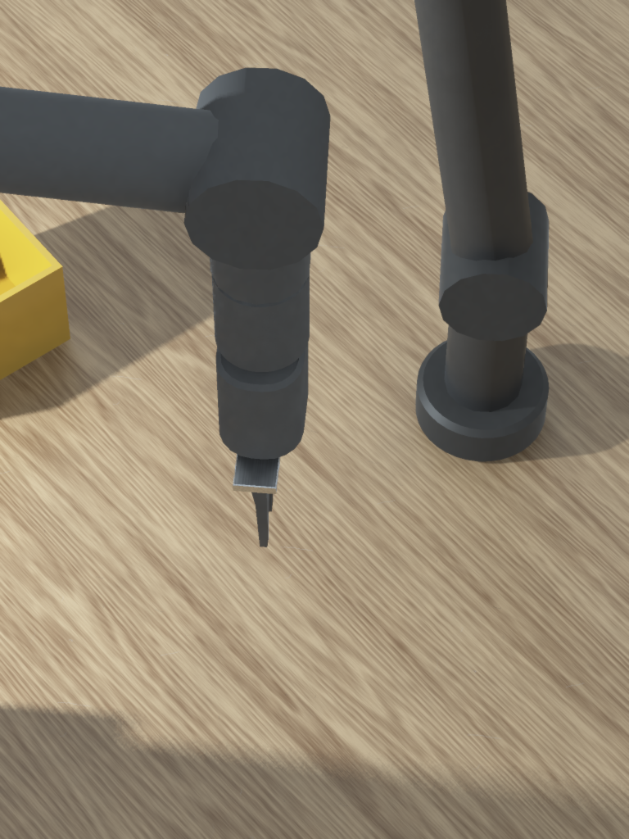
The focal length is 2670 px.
Depth of the spot at (192, 192) from the viewer? Measure in centimeters.
119
Tell me how far it is between the spot at (311, 108) and the spot at (500, 375). Measure in centimeters.
56
Is the spot at (405, 122) nearer the camera than the spot at (311, 108) is? True or false?
false
depth from camera for the spot at (490, 396)
Measure in centimeters.
177
How much distance separates the camera from the spot at (624, 92)? Measure in centimeters.
200
depth of the spot at (500, 375)
Measure in centimeters.
175
